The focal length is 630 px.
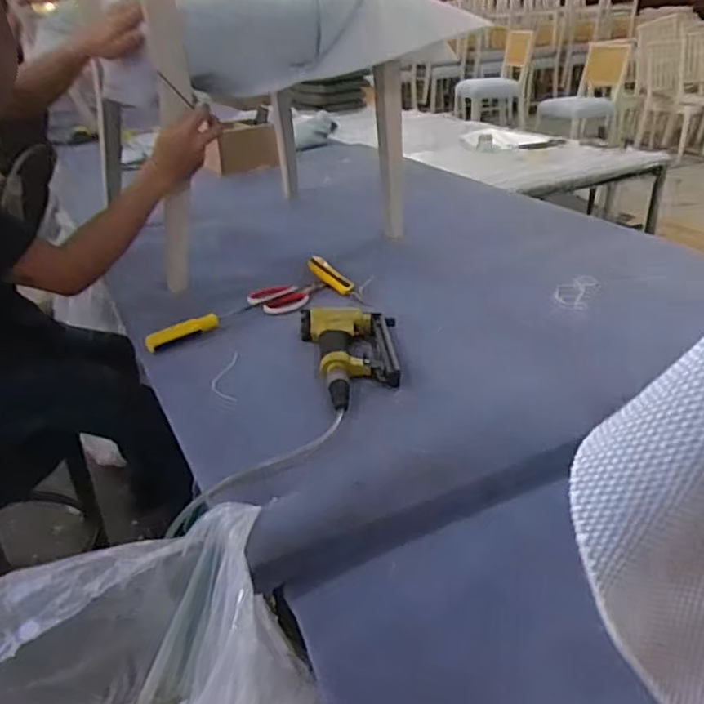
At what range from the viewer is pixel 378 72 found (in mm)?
1263

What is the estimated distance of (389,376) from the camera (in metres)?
0.828

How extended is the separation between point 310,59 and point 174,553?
2.986ft

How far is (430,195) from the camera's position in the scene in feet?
5.449

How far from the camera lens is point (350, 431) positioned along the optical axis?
74.9 cm

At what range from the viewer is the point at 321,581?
1.982 ft

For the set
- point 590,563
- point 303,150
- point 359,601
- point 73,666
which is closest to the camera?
point 590,563

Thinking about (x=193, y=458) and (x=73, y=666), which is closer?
(x=193, y=458)

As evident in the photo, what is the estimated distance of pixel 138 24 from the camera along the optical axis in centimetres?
103.8

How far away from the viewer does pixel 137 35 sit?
104.5 cm

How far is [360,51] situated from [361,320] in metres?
0.594

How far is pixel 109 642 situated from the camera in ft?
2.855

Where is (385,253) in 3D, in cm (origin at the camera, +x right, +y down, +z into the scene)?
(7.3, -21.2, 135.9)

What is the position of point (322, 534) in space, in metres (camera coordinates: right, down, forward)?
(-0.030, 0.184, 0.636)

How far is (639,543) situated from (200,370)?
0.802 meters

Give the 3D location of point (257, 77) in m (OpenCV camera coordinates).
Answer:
(-0.171, -0.496, 1.140)

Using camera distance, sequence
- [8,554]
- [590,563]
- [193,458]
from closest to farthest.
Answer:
[590,563] < [193,458] < [8,554]

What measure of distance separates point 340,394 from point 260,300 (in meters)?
0.353

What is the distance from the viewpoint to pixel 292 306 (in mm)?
1078

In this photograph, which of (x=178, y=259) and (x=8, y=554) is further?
(x=8, y=554)

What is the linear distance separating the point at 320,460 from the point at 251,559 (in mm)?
143

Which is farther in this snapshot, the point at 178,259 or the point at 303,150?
the point at 303,150

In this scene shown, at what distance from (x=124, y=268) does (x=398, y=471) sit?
692 millimetres
